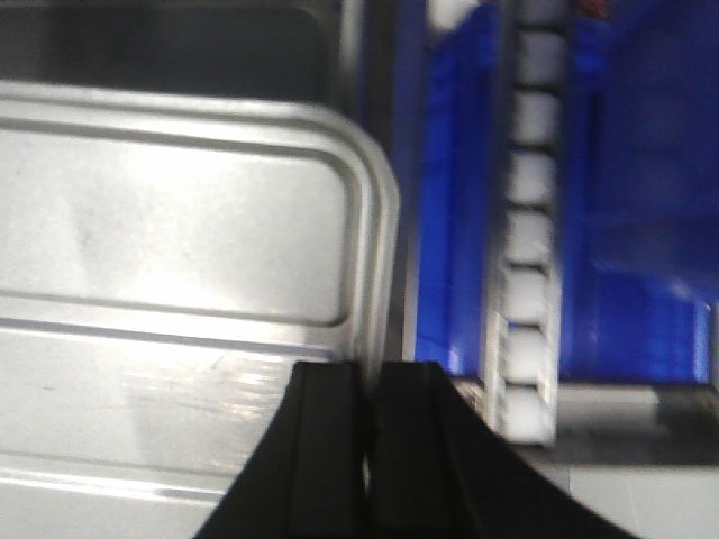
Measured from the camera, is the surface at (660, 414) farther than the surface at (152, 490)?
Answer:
Yep.
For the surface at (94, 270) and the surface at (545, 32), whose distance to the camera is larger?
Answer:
The surface at (545, 32).
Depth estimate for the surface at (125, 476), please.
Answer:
147 mm.
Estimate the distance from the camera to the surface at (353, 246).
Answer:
129 mm.
